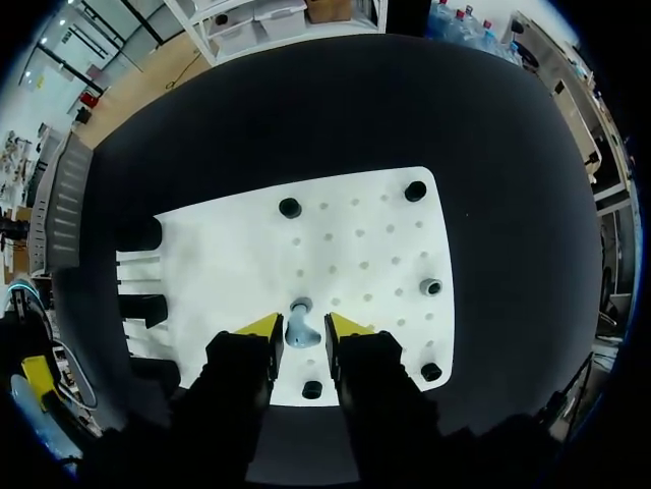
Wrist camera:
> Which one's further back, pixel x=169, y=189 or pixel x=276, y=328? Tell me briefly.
Probably pixel x=169, y=189.
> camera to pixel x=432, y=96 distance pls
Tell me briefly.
It's about 142 mm away.
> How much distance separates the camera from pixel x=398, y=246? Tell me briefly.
Approximately 126 mm.
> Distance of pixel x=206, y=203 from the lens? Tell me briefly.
It's 148 mm away.
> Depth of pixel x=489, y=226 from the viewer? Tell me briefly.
The depth is 123 mm.
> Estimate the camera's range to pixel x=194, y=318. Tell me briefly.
It's 138 mm away.
